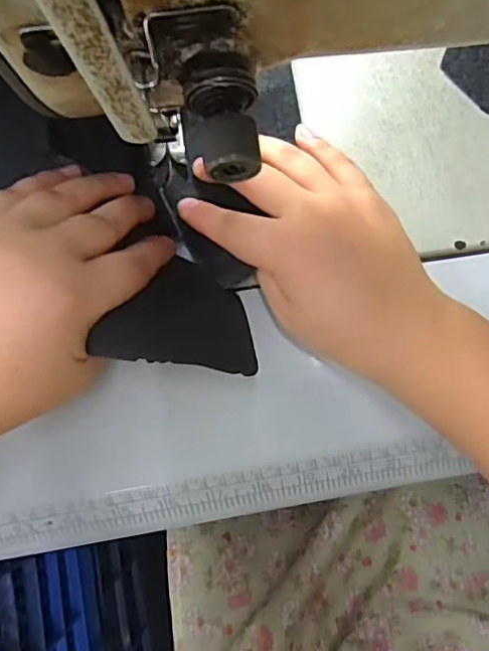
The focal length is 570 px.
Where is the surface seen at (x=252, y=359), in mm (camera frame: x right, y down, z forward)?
(6, 17, 270)

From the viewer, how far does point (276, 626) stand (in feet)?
1.40

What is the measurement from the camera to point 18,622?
589 millimetres

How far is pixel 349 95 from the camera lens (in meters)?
0.32

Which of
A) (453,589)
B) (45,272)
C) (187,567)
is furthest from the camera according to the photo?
(187,567)

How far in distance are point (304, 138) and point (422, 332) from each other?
129mm

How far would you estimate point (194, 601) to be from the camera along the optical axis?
46.4cm

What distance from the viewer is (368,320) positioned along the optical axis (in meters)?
0.26

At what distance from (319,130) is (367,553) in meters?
0.33

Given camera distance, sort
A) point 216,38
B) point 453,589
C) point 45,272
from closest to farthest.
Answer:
point 216,38 < point 45,272 < point 453,589

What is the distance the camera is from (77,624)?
714 millimetres

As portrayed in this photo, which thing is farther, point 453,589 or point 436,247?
point 453,589

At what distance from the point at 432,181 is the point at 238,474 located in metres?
0.19

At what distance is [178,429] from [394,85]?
0.747 ft

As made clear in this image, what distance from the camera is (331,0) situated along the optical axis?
167 mm

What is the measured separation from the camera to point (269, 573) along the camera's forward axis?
468 millimetres

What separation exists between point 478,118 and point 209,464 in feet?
0.80

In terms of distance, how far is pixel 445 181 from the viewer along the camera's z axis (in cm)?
31.2

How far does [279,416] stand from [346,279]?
0.300 feet

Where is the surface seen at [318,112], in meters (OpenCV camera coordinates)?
(0.044, -0.118, 0.318)

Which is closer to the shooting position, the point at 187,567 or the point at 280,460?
the point at 280,460

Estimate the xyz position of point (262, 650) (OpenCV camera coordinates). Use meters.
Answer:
(0.017, 0.245, 0.426)

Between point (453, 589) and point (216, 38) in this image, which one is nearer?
point (216, 38)
